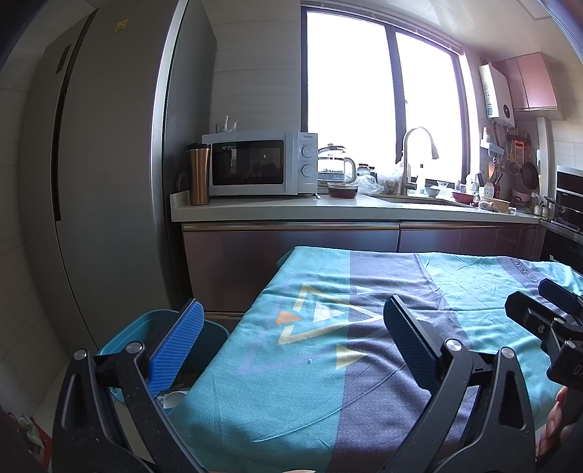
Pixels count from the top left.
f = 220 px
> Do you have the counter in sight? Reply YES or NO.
YES
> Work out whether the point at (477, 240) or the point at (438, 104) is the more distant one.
I think the point at (438, 104).
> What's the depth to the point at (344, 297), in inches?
That's 12.9 inches.
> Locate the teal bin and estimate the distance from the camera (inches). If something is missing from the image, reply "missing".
(139, 328), 11.9 inches
